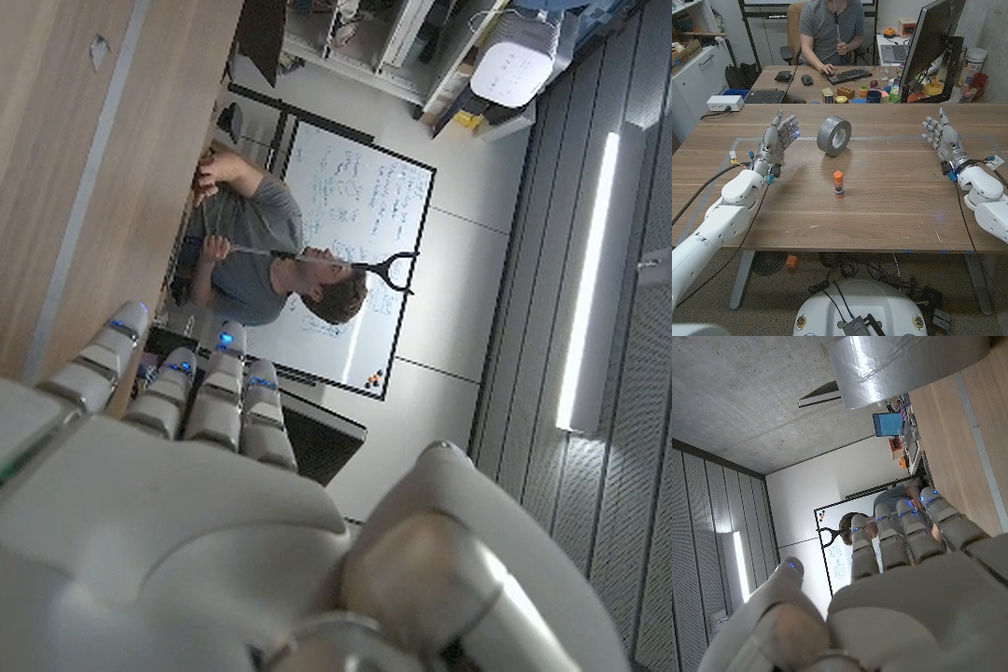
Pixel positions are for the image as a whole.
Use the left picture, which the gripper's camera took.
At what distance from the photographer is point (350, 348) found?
2.10 m

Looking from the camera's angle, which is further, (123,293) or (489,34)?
(489,34)

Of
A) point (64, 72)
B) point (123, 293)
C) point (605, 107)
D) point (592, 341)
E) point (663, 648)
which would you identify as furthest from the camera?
point (605, 107)

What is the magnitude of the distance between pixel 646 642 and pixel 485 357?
4.520ft

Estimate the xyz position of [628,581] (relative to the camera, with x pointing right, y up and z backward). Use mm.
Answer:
(979, -771, -1502)

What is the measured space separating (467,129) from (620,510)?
2.06 m

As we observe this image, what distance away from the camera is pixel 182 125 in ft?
1.41

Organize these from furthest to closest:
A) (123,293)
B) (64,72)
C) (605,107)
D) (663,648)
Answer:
(605,107), (663,648), (123,293), (64,72)

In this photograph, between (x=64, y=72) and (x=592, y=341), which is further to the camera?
(x=592, y=341)

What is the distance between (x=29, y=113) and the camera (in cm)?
17.3

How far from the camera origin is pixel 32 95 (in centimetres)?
17.3

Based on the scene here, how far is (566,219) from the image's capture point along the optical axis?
223.7 cm

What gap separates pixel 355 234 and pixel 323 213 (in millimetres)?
191

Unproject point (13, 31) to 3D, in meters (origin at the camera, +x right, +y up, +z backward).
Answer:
(-0.126, 0.110, -0.152)

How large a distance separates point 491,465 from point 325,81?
87.48 inches

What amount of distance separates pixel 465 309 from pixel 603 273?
2.609ft

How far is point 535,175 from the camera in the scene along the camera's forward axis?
2586mm

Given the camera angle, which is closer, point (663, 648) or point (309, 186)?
point (663, 648)

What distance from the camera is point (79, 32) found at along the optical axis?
197 mm

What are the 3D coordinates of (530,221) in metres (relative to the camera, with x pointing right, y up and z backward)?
(1.089, 0.600, -2.497)

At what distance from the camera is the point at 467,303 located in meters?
2.55

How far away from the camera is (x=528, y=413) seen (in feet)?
6.93

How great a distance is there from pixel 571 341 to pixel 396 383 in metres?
0.89
